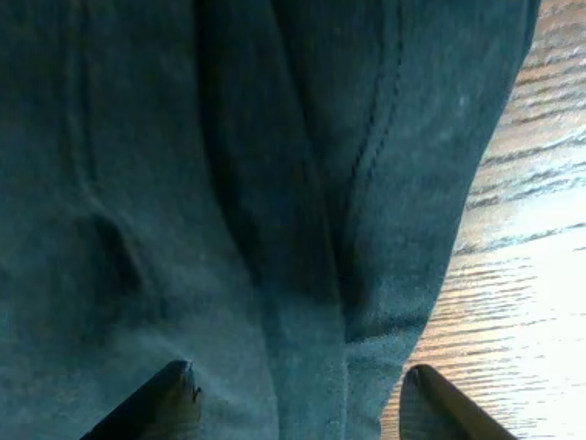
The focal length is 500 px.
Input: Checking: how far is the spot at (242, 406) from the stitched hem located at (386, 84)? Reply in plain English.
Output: About 7.9 cm.
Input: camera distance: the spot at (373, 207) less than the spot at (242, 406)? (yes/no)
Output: Yes.
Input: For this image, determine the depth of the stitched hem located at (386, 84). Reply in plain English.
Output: It's roughly 8.6 cm from the lens.
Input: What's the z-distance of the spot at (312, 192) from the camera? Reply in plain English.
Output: 9.6 cm.
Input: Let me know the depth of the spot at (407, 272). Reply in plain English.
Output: I'd estimate 10.4 cm.
